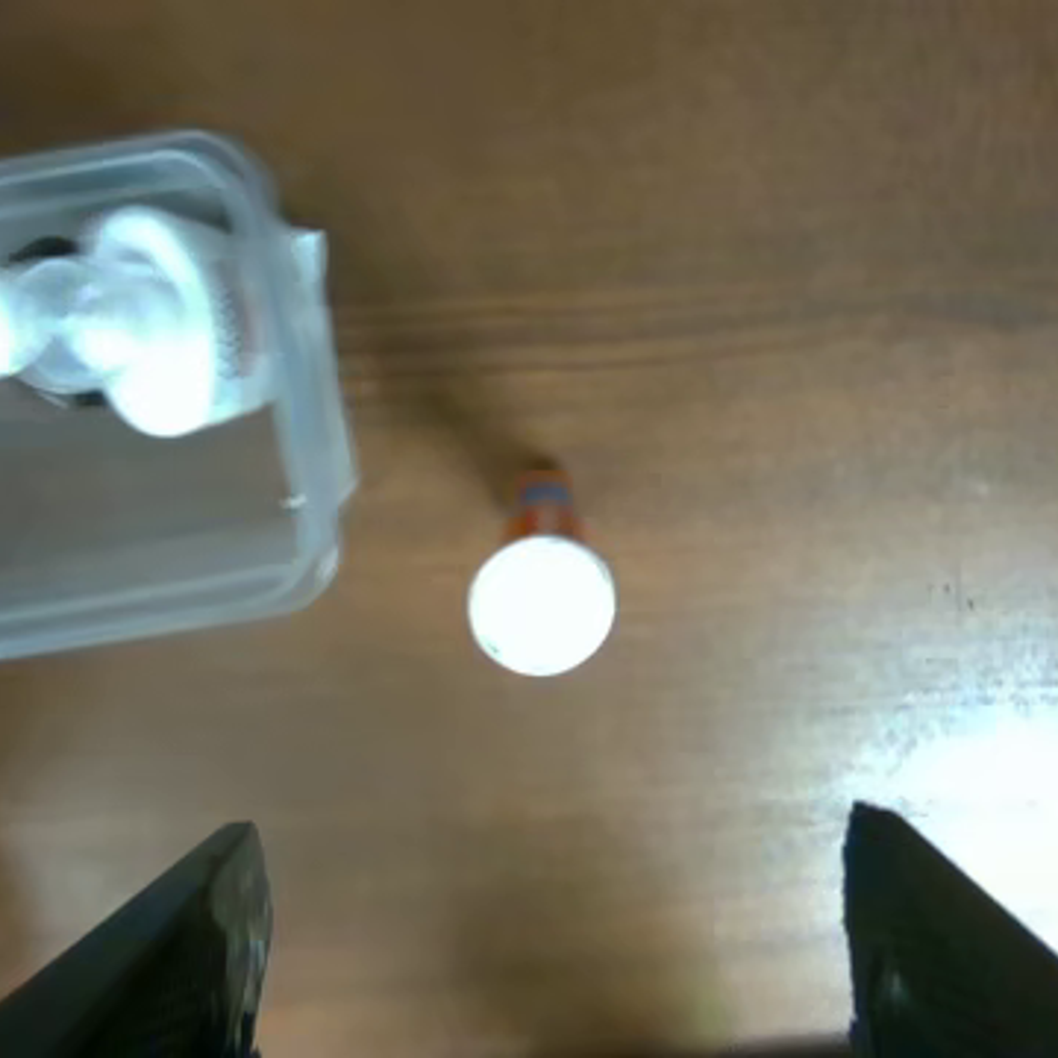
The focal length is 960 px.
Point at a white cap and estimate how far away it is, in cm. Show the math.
Position in the image: (542, 598)
Edges: (491, 656), (593, 554)
Apparent size = sqrt((593 - 491)**2 + (656 - 554)**2) = 144 px
Real size ~ 3.6 cm
Depth = focal length * real size / apparent size = 960 * 3.6 / 144 = 24.0 cm
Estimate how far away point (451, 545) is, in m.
0.372
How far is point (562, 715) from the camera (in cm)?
38.7
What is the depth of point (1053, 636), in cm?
37.4
